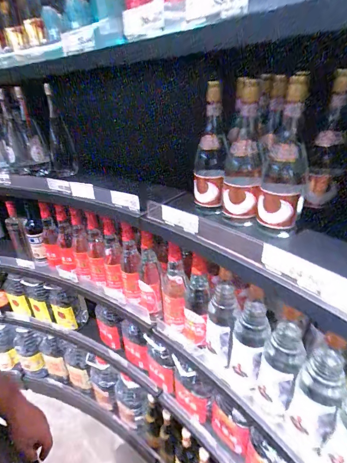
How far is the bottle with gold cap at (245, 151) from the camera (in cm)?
51.6
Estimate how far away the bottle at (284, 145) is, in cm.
47.4
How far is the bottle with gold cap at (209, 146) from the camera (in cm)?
56.7
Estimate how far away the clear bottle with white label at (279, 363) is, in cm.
52.4
